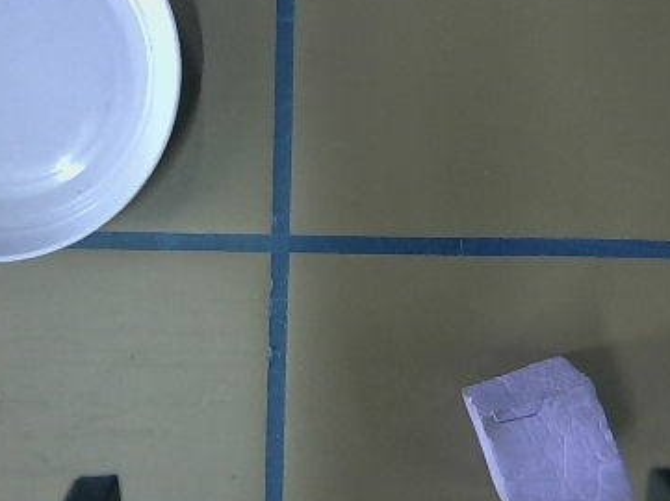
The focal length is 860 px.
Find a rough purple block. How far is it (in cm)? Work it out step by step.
Pixel: (539, 420)
Edges: (488, 467), (607, 425)
Span in pixels = √((607 − 488)² + (467 − 425)²) = 126 px
Real span ≈ 6.0 cm
Depth = focal length × real span / span in pixels = 860 × 6.0 / 126 = 41.0 cm
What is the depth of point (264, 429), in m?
0.469
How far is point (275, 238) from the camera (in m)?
0.465
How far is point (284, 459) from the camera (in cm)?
47.0
